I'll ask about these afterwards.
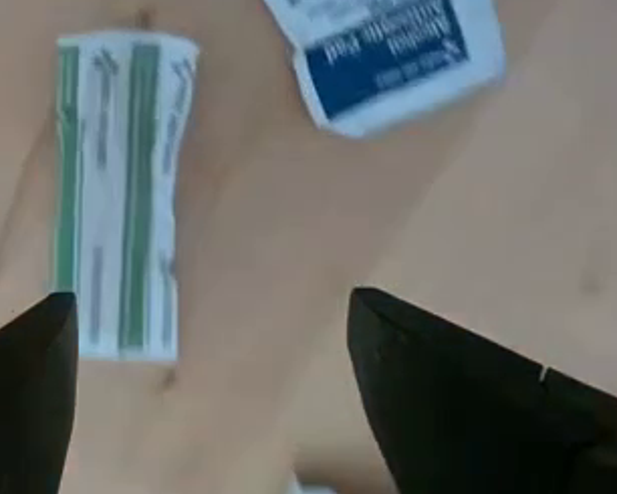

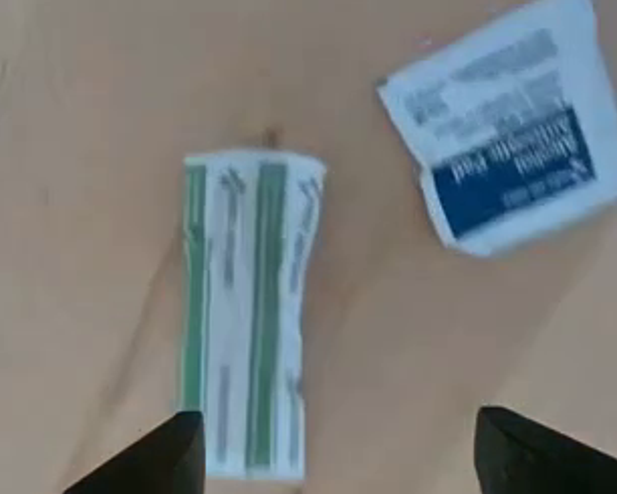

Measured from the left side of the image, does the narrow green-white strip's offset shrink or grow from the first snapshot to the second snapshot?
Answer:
grow
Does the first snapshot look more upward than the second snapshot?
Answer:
no
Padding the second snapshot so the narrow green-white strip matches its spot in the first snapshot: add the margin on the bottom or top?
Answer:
bottom
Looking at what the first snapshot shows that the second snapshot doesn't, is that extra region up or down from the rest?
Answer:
down
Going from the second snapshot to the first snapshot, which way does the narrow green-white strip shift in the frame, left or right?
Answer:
left
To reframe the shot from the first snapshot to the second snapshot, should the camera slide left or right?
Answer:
left
